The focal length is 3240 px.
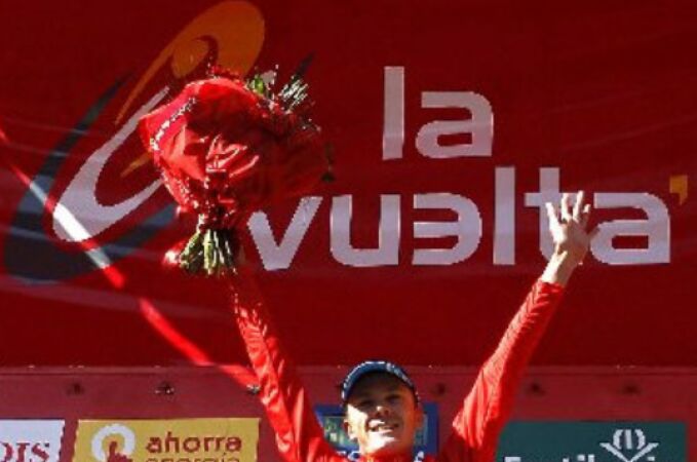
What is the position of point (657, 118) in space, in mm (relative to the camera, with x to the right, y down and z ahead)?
(810, -295, 8492)

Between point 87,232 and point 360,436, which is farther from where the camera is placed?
point 87,232

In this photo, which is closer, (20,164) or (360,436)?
(360,436)

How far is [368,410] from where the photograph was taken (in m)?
5.58

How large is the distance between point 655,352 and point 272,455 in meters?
1.00

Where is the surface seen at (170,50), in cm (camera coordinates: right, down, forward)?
(-49, -50, 895)

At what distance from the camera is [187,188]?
605 centimetres

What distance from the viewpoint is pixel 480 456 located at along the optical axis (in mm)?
5496

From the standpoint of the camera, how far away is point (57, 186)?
884cm

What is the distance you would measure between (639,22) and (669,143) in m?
0.40

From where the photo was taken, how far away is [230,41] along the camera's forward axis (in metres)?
8.95

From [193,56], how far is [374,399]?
3490 millimetres

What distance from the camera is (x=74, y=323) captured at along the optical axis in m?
8.59

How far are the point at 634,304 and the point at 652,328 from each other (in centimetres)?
8

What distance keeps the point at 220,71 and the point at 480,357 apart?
6.64 feet

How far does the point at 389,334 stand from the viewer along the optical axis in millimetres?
8398

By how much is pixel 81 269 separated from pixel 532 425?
1385 millimetres

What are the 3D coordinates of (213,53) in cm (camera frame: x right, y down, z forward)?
(-37, -49, 895)

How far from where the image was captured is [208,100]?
6.16 m

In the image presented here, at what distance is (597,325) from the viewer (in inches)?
324
